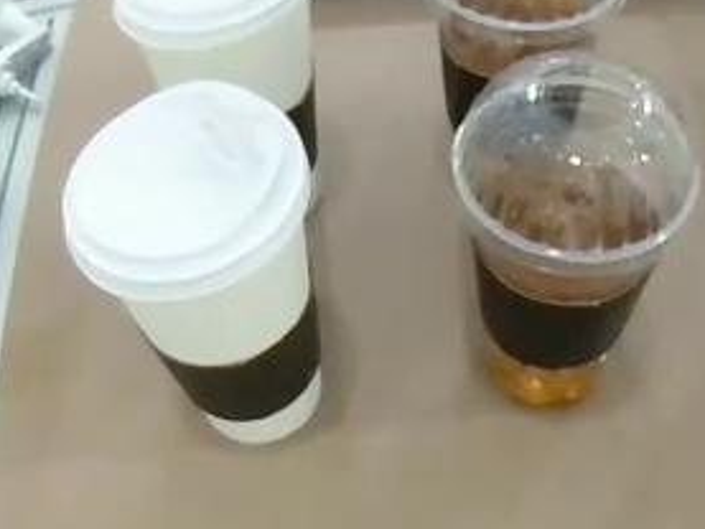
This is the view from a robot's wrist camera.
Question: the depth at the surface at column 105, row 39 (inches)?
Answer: 24.4 inches

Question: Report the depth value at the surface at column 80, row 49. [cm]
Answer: 61.6 centimetres

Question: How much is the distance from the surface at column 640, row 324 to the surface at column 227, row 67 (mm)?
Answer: 238 millimetres

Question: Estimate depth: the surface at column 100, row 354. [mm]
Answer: 474 millimetres

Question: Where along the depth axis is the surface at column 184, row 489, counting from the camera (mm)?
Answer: 426 millimetres

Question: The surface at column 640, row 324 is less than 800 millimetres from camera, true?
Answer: Yep

